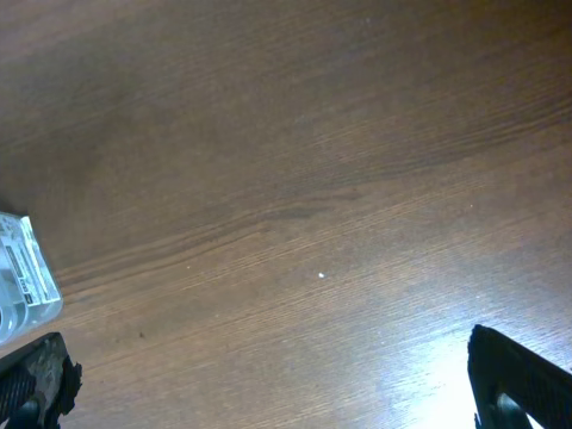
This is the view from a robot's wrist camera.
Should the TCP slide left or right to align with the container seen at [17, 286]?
Left
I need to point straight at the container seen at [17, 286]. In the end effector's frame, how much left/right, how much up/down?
Left 20.2 cm, down 12.2 cm
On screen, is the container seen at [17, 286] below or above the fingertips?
Above
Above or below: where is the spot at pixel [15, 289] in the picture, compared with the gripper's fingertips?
Above
